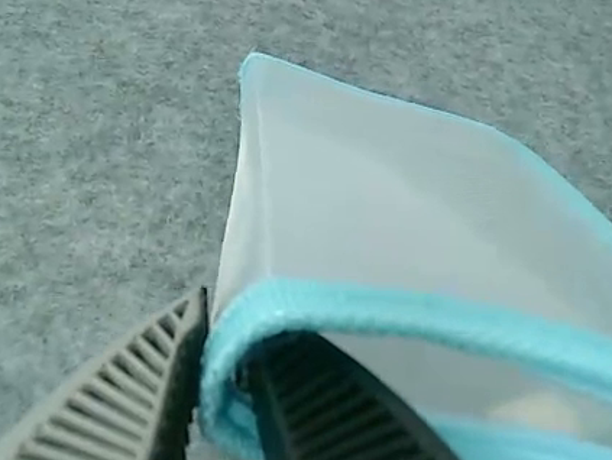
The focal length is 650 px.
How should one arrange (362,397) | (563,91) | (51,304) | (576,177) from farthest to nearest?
(563,91) > (576,177) > (51,304) > (362,397)

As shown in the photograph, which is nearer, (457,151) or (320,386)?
(320,386)

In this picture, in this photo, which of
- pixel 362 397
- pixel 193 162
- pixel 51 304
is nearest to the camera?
pixel 362 397

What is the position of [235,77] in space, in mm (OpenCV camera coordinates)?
(-35, -75, 320)

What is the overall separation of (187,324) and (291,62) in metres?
0.236

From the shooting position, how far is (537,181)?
11.95 inches

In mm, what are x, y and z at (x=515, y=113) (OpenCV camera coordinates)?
(108, -60, 341)

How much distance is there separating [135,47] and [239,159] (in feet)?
0.303

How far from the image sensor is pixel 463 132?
0.317 m

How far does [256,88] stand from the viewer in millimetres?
306

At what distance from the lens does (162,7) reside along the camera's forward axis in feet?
1.123

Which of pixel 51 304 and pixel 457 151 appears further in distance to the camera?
pixel 457 151

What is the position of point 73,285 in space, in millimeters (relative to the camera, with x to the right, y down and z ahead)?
(-84, 20, 233)

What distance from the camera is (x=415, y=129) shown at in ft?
1.009

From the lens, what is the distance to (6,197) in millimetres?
251

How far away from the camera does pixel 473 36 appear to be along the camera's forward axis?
1.240ft

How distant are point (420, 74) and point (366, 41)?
36 mm

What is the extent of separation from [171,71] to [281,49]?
61mm

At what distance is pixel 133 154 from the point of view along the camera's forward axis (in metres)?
0.277

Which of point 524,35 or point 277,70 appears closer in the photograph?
point 277,70

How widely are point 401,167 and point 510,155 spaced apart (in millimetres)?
63

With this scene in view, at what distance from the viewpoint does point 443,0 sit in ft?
1.299

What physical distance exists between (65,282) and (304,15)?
20.7 centimetres
